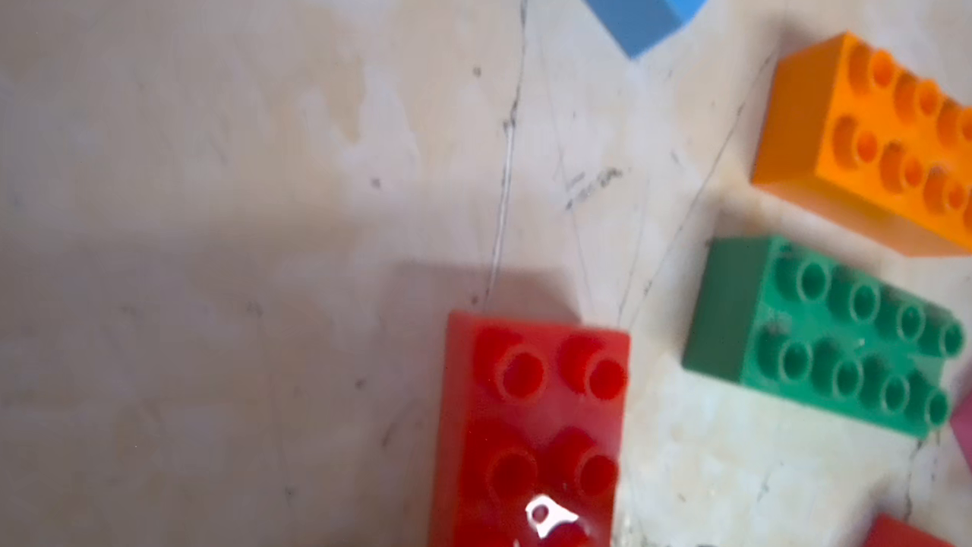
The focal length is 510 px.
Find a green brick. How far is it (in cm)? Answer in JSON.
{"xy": [806, 330], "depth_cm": 11.1}
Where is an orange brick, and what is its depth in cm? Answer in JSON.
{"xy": [888, 156], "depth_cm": 11.8}
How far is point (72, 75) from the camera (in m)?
0.081
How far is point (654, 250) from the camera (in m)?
0.120
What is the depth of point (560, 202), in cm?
11.1
